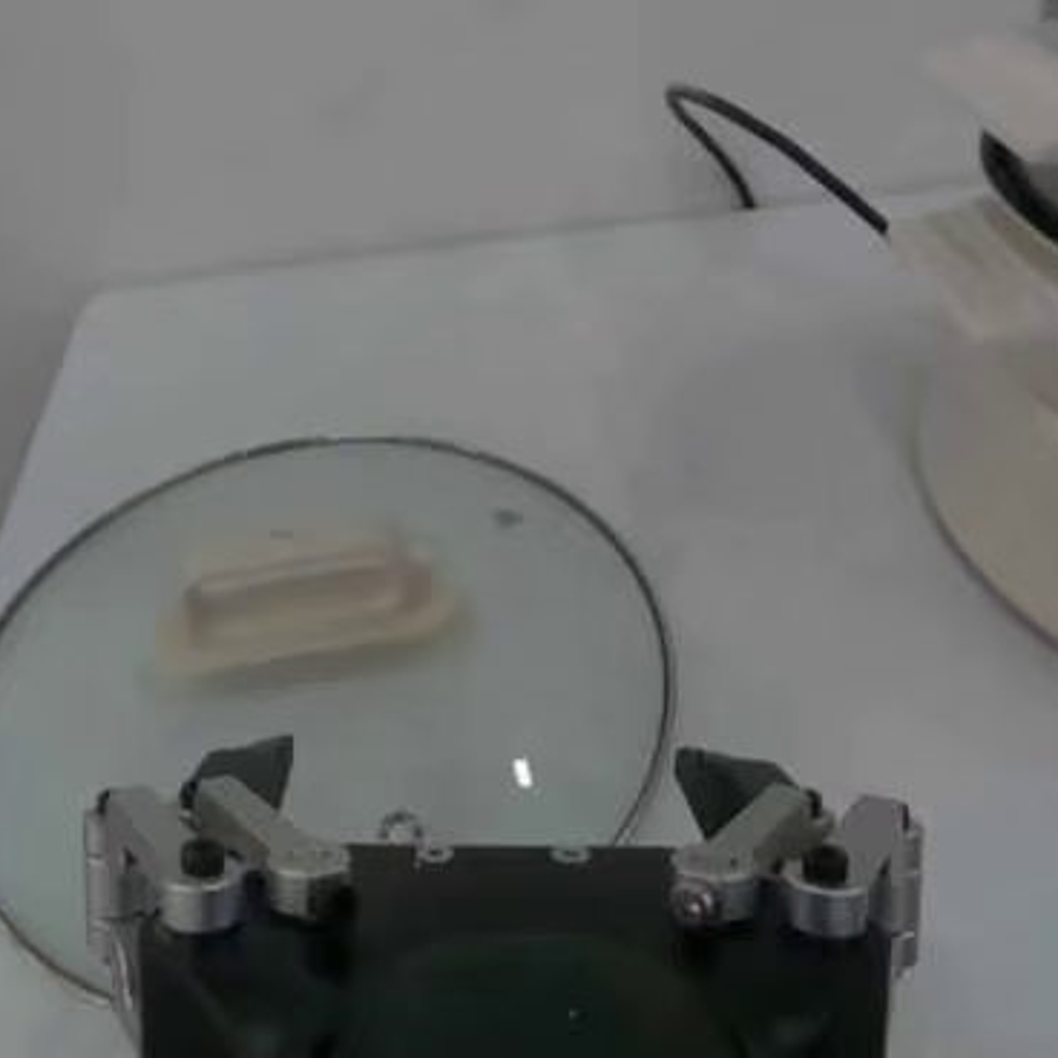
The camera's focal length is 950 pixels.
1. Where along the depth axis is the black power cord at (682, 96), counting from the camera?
55.7 centimetres
